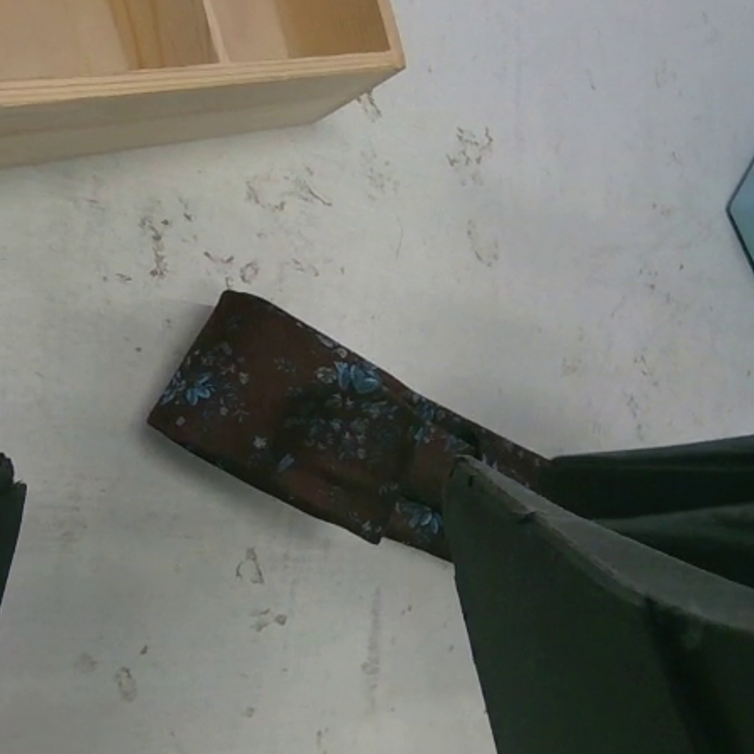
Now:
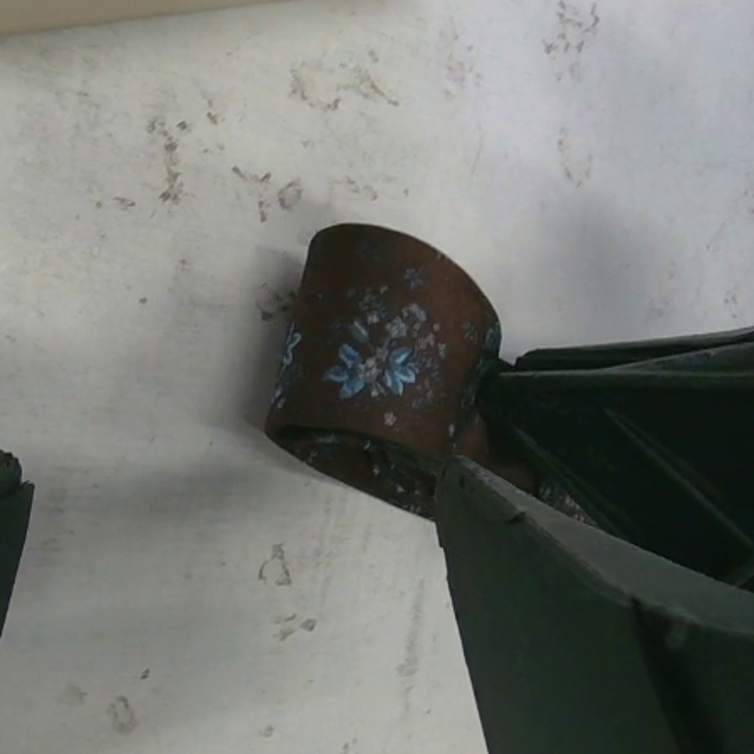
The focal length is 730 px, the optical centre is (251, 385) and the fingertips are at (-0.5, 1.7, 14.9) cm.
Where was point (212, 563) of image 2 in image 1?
[196, 560]
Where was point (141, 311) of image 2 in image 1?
[137, 357]
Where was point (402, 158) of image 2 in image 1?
[337, 245]
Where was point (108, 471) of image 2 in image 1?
[112, 479]
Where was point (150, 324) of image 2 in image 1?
[143, 367]
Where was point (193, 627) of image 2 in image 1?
[183, 613]
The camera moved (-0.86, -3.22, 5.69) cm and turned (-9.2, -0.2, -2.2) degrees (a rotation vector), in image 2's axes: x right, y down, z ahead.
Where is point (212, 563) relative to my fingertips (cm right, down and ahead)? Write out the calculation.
Same point in image 1: (196, 560)
Lens distortion: small
Without the rotation = (196, 560) rotated by (9.2, 0.2, 2.2) degrees = (196, 438)
Parallax in y = 438 - 563 = -125 px
Pixels from centre = 438 - 385 = 53 px
Depth = (focal length × move down - pixels from centre × move ahead) / parallax = (730 × (-3.22) - 53 × 5.69) / (-125) = (-2350.6 - 301.57) / (-125) = -2652.17 / (-125) = 21.2 cm
Right of the camera = (x - centre x) × depth / focal length = (212 - 251) × 21.2 / 730 = -1.1 cm
Down from the camera = (y - centre y) × depth / focal length = (563 - 385) × 21.2 / 730 = 5.2 cm
Offset = (right, down, depth) - fingertips = (-1.1, 5.2, 21.2) - (-0.5, 1.7, 14.9) = (-0.6, 3.5, 6.3) cm
Between the fingers? no
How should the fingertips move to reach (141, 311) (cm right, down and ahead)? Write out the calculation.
Same point in image 1: (137, 357)
Lens distortion: small
Without the rotation = (137, 357) rotated by (9.2, 0.2, 2.2) degrees = (141, 233)
Parallax in y = 233 - 311 = -78 px
Pixels from centre = 233 - 385 = -152 px
Depth = (focal length × move down - pixels from centre × move ahead) / parallax = (730 × (-3.22) - (-152) × 5.69) / (-78) = (-2350.6 - (-864.88)) / (-78) = -1485.72 / (-78) = 19.0 cm
Right of the camera = (x - centre x) × depth / focal length = (141 - 251) × 19.0 / 730 = -2.9 cm
Down from the camera = (y - centre y) × depth / focal length = (311 - 385) × 19.0 / 730 = -1.9 cm
Offset = (right, down, depth) - fingertips = (-2.9, -1.9, 19.0) - (-0.5, 1.7, 14.9) = (-2.4, -3.6, 4.1) cm
Between the fingers? no
